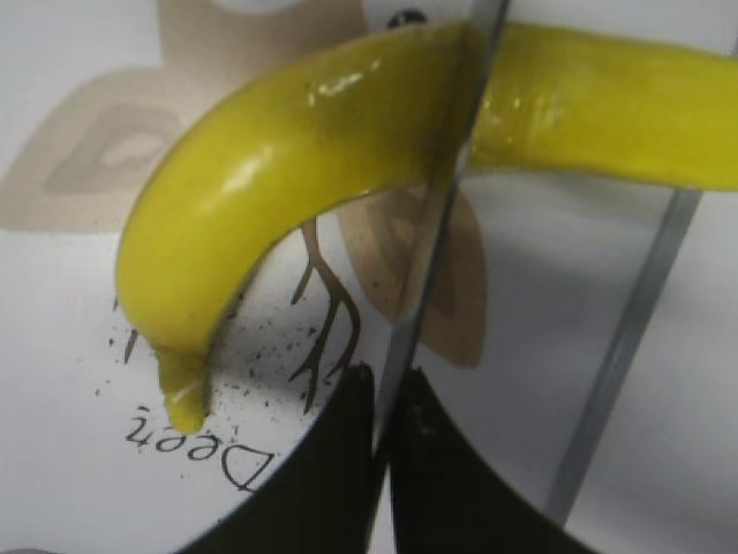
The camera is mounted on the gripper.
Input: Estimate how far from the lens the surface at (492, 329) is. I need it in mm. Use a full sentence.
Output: The distance between the lens and the surface at (492, 329) is 161 millimetres.
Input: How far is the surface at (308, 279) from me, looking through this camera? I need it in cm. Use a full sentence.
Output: The surface at (308, 279) is at a depth of 15.4 centimetres.
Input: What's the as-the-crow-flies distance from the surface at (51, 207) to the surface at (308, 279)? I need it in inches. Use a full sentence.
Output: The surface at (308, 279) lies at a distance from the surface at (51, 207) of about 2.7 inches.
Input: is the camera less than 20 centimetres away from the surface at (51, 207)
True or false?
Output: true
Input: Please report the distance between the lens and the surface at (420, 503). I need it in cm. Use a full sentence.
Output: The surface at (420, 503) appears at a camera distance of 7.3 centimetres.
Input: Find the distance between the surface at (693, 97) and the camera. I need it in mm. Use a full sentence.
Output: The depth of the surface at (693, 97) is 123 millimetres.
